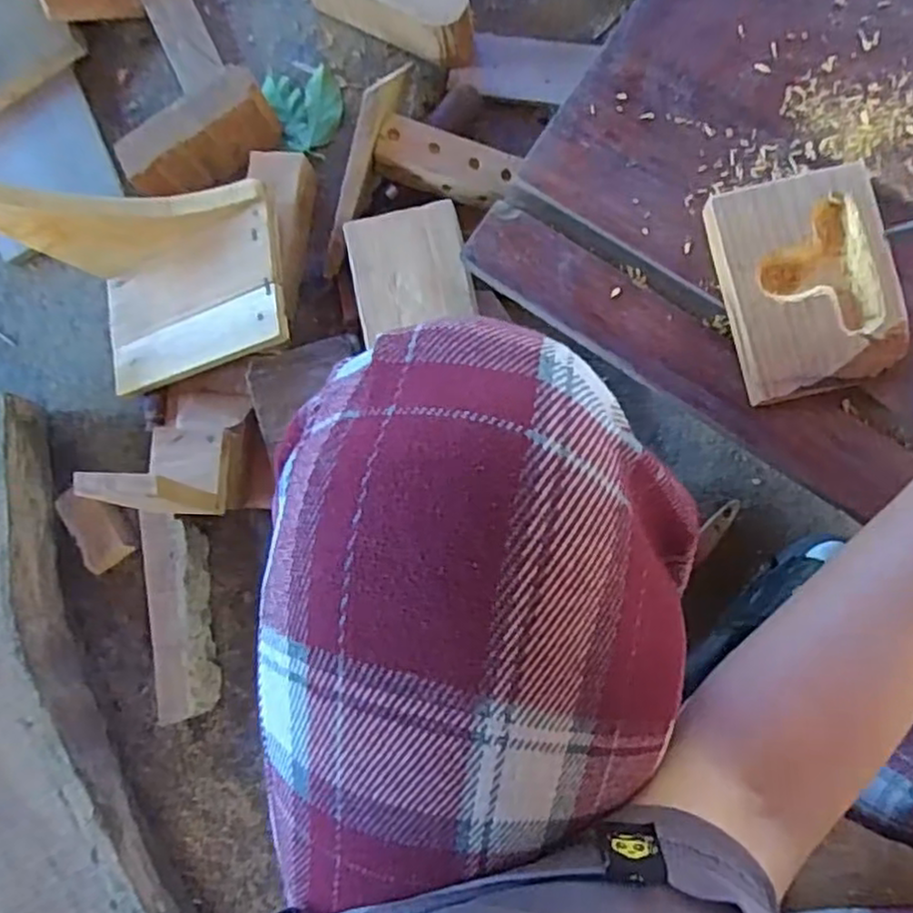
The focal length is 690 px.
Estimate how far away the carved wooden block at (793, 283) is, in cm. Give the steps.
Opposite edges: (782, 178), (836, 386)
True size: about 14.5 cm
Size in the image = sqrt((836 - 782)^2 + (386 - 178)^2) = 215 px
Depth = focal length * true size / size in the image = 690 * 14.5 / 215 = 46.5 cm
